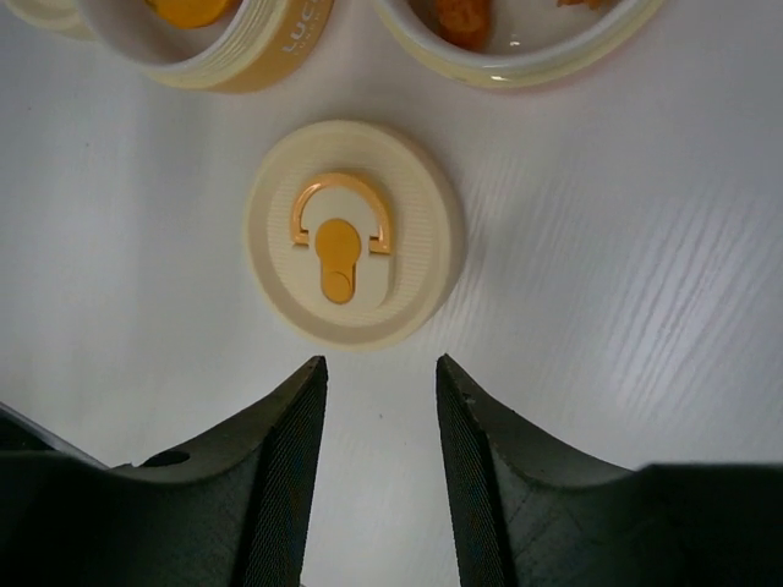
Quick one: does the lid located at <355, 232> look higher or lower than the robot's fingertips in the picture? higher
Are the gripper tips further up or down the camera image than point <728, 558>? up
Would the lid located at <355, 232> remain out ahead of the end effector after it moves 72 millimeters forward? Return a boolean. true
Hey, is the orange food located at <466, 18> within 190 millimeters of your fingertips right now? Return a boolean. true
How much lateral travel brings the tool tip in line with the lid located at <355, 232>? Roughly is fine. left: 13 millimeters
